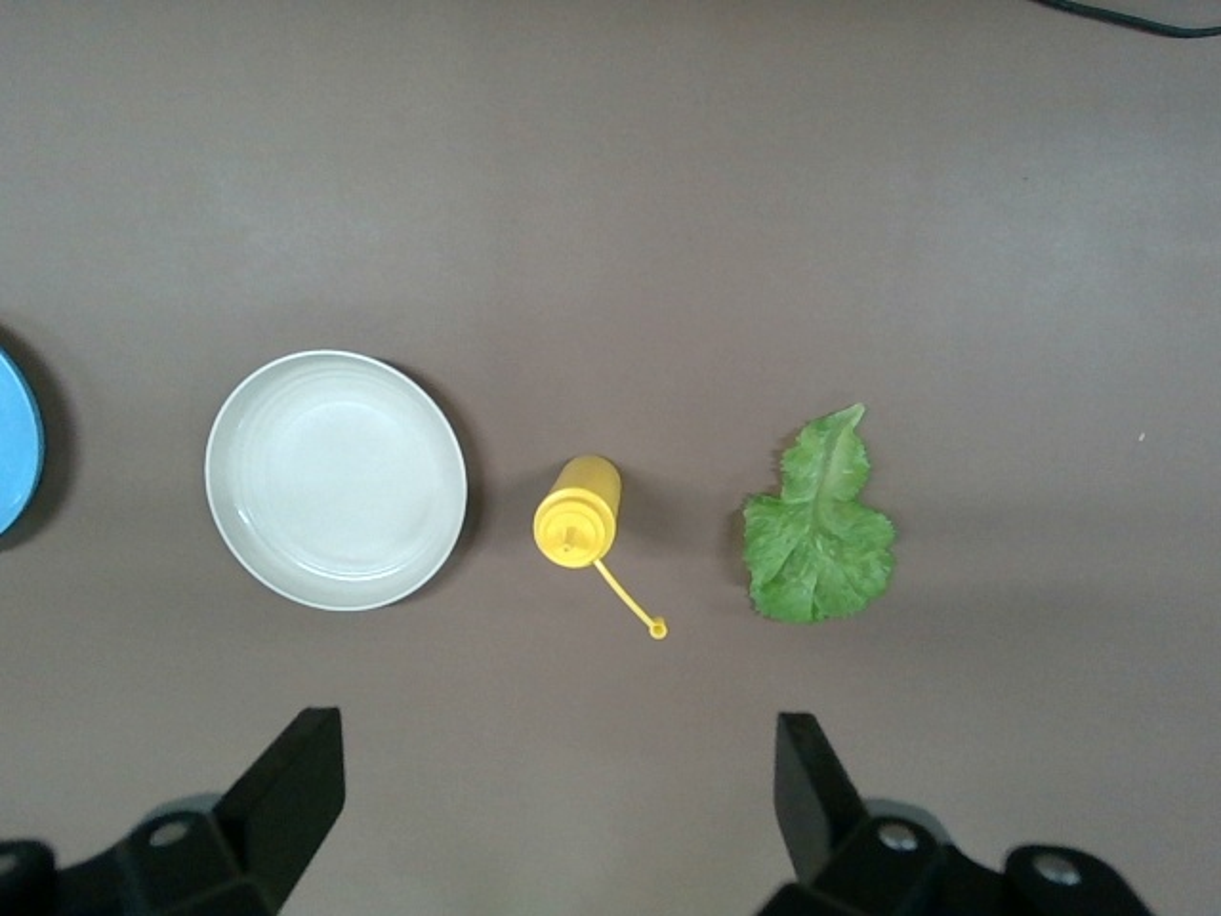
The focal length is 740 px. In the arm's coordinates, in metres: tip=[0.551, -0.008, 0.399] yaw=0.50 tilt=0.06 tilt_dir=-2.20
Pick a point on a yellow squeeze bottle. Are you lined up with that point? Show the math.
Yellow squeeze bottle: pixel (579, 514)
Spot straight below the gripper: (623, 465)
Error right in the picture ≈ -0.020 m
Error up in the picture ≈ -0.005 m
Picture right, in the arm's axes = (cos(yaw), sin(yaw)) = (cos(0.50), sin(0.50)) = (0.878, 0.479)
Picture up, in the arm's axes = (-sin(yaw), cos(yaw)) = (-0.479, 0.878)
Move = error right * picture right + error up * picture up = -0.020 * (0.878, 0.479) + (-0.005) * (-0.479, 0.878) = (-0.015, -0.014) m
Goal = tip + move = (0.551, -0.008) + (-0.015, -0.014) = (0.536, -0.022) m
Length of the move = sqrt((-0.015)^2 + (-0.014)^2) = 0.021 m
Lined up (within 0.02 m)? 0.021 >= 0.02, so no
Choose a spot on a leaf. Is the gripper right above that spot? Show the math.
Leaf: pixel (821, 562)
Spot straight below the gripper: (623, 465)
Error right in the picture ≈ 0.147 m
Error up in the picture ≈ -0.071 m
Picture right, in the arm's axes = (cos(yaw), sin(yaw)) = (cos(0.50), sin(0.50)) = (0.878, 0.479)
Picture up, in the arm's axes = (-sin(yaw), cos(yaw)) = (-0.479, 0.878)
Move = error right * picture right + error up * picture up = 0.147 * (0.878, 0.479) + (-0.071) * (-0.479, 0.878) = (0.163, 0.008) m
Goal = tip + move = (0.551, -0.008) + (0.163, 0.008) = (0.714, 0.000) m
Length of the move = sqrt(0.163^2 + 0.008^2) = 0.163 m
Lined up (within 0.02 m)? 0.163 >= 0.02, so no
